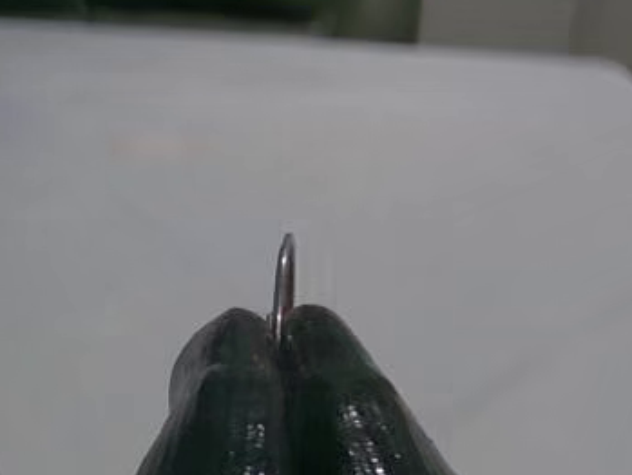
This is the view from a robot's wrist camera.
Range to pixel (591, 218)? 42 cm
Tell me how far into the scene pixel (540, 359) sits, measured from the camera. 28 cm
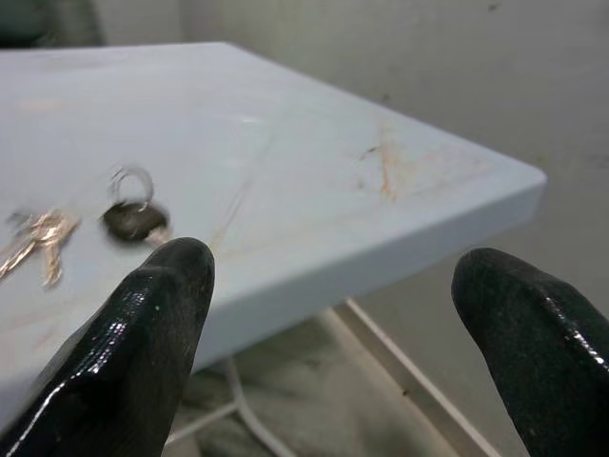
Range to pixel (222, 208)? 26 cm
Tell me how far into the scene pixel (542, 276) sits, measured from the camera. 8 cm
